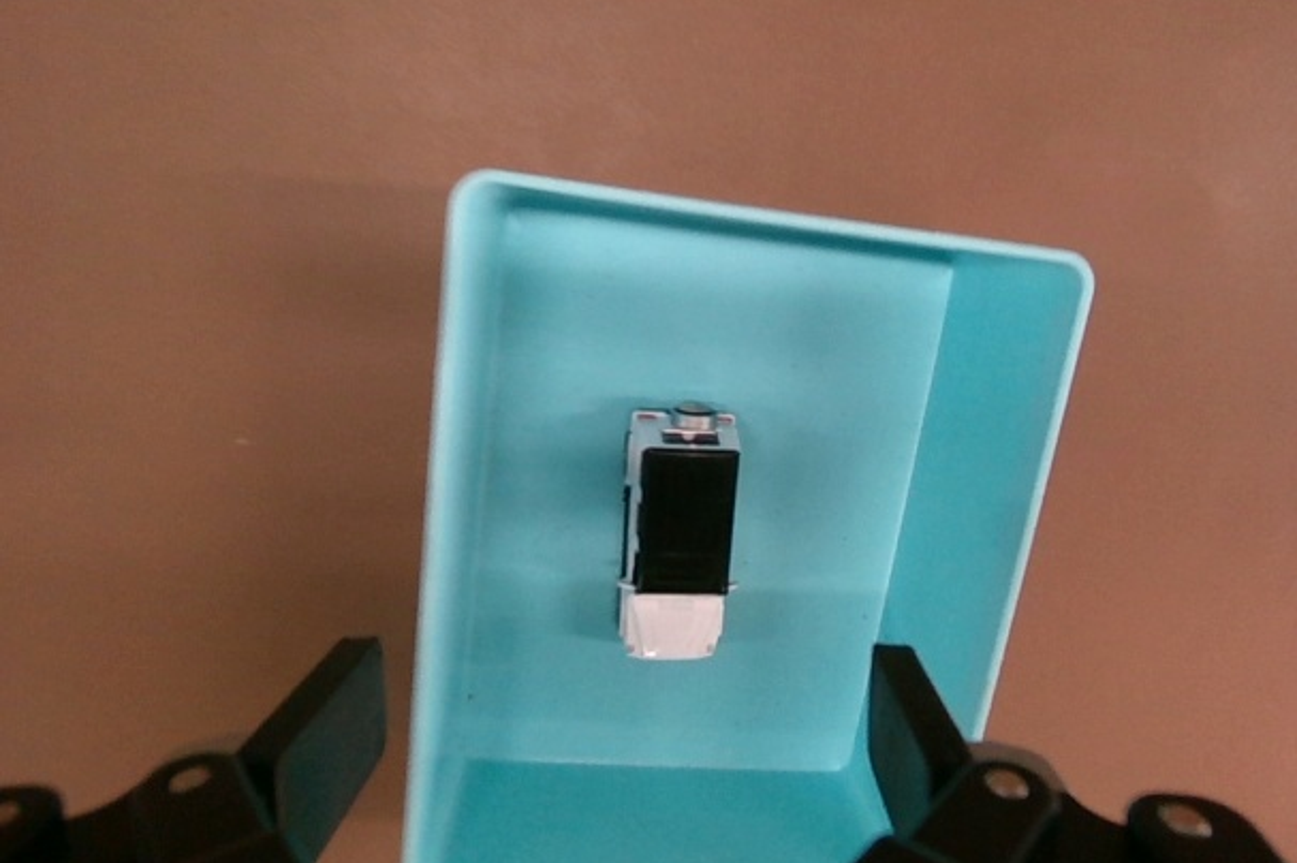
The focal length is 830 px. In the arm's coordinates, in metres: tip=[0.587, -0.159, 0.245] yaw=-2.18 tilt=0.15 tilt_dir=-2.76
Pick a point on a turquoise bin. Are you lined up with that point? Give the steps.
Turquoise bin: pixel (889, 366)
Going straight down, the gripper lands at: (598, 389)
Gap right in the image: about 0.146 m
Gap up in the image: about 0.006 m
Image right, in the arm's axes = (cos(yaw), sin(yaw)) = (cos(-2.18), sin(-2.18)) = (-0.572, -0.820)
Image up, in the arm's axes = (-sin(yaw), cos(yaw)) = (0.820, -0.572)
Move = gap right * image right + gap up * image up = 0.146 * (-0.572, -0.820) + 0.006 * (0.820, -0.572) = (-0.079, -0.123) m
Goal = tip + move = (0.587, -0.159) + (-0.079, -0.123) = (0.508, -0.282) m
Length of the move = sqrt((-0.079)^2 + (-0.123)^2) = 0.146 m
Lined up (within 0.02 m)? 0.146 >= 0.02, so no
